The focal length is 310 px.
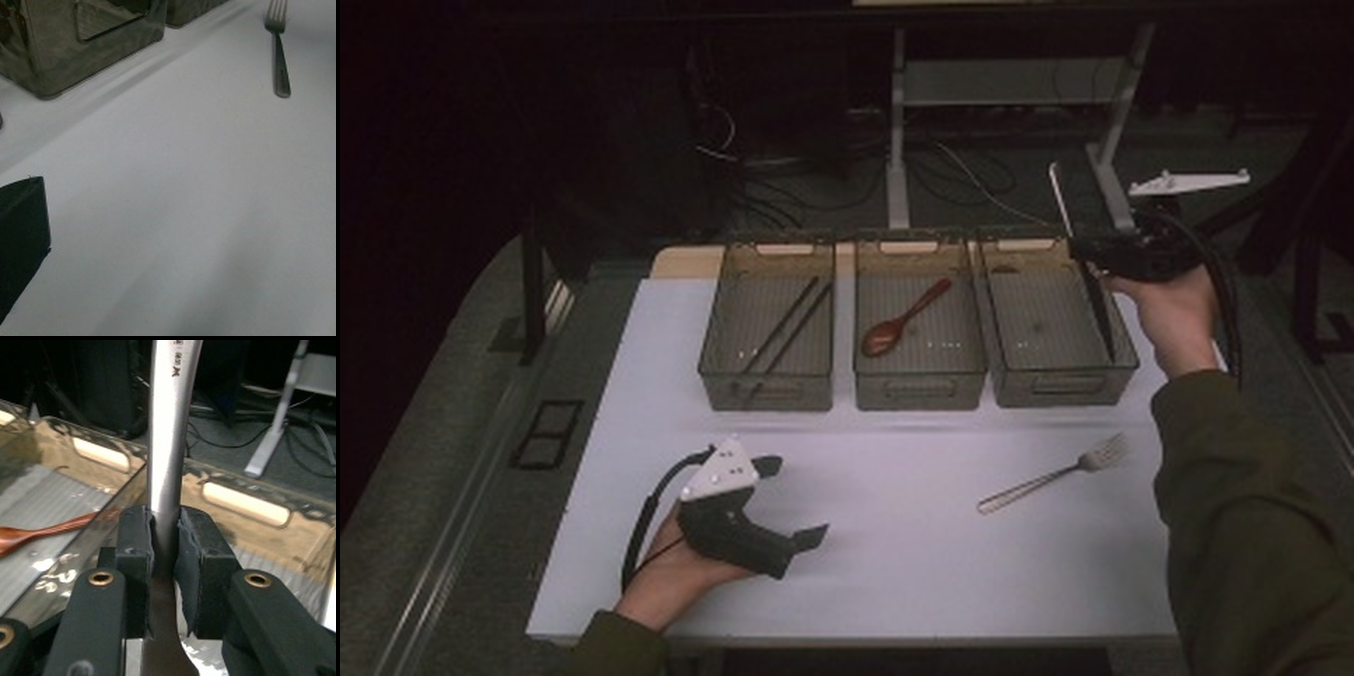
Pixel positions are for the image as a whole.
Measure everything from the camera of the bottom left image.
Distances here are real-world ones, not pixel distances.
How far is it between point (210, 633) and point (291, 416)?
6.096 ft

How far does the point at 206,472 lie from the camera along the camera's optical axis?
294 mm

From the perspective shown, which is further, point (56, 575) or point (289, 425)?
point (289, 425)

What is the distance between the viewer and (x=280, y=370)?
5.908 ft

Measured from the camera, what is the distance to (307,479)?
1407 mm

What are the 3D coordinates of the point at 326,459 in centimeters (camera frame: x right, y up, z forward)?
(72.5, 22.3, 149.5)

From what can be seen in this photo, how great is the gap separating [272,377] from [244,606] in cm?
203.9

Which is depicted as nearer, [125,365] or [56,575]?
[56,575]

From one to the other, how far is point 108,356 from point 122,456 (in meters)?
0.88

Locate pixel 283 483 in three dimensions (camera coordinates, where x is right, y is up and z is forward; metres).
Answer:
(0.495, 0.107, 1.388)

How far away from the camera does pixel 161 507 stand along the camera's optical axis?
8.9 cm

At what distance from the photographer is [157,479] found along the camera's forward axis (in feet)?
0.29

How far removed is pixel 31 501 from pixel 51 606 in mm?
186

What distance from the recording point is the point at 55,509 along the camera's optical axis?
34.6 centimetres

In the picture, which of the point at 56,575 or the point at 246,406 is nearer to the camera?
the point at 56,575

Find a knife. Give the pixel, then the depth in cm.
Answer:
[168,445], 8.6 cm

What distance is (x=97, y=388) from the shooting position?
3.814ft

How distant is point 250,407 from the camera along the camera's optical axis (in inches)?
70.54
